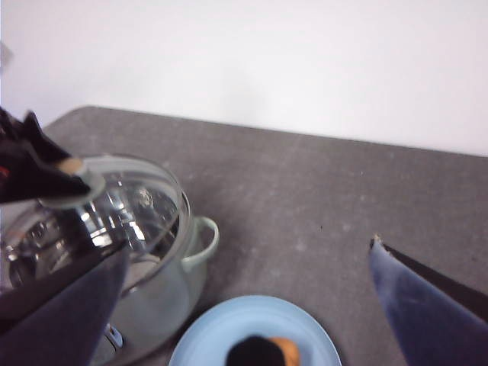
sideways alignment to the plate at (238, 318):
0.6 inches left
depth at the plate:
17.9 inches
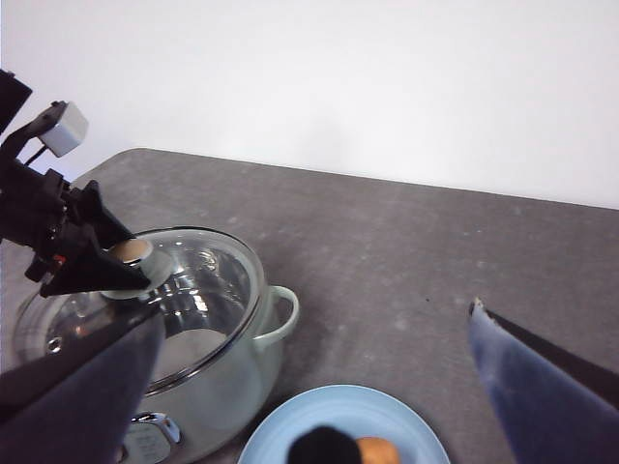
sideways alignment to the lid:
5.3 inches left
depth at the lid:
20.9 inches
